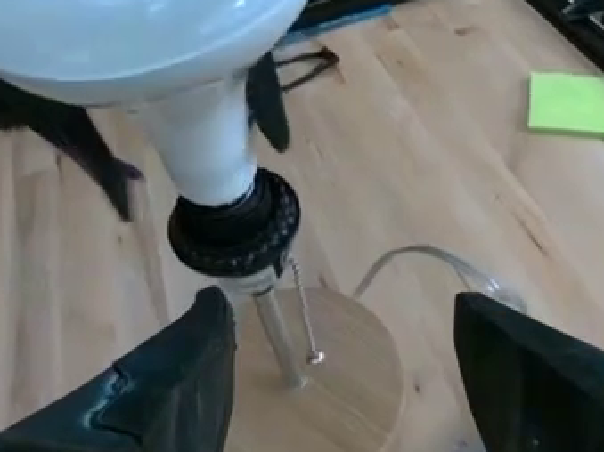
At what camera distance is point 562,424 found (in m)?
0.072

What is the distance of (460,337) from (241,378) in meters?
0.289

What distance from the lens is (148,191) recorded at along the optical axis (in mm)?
538

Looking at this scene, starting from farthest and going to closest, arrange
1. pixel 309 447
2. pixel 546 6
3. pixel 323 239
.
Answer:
pixel 546 6, pixel 323 239, pixel 309 447

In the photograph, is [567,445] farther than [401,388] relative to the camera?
No

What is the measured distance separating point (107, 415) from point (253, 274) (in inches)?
7.16

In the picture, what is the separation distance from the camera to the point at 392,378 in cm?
36.2

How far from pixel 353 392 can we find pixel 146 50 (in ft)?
0.893

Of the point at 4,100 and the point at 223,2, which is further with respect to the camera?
the point at 4,100

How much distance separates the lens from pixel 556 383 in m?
0.073

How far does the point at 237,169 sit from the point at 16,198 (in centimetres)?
42.6

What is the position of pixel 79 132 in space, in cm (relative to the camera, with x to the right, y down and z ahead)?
(-7.6, -3.2, 19.4)

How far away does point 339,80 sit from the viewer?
59.7 cm

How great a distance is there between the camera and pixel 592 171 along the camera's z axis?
1.577ft

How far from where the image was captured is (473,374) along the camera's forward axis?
98 millimetres

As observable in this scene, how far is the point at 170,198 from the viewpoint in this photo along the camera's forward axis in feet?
1.730

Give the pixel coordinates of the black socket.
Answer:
(234,228)

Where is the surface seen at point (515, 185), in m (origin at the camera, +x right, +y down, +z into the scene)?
(0.178, -0.034, 0.482)
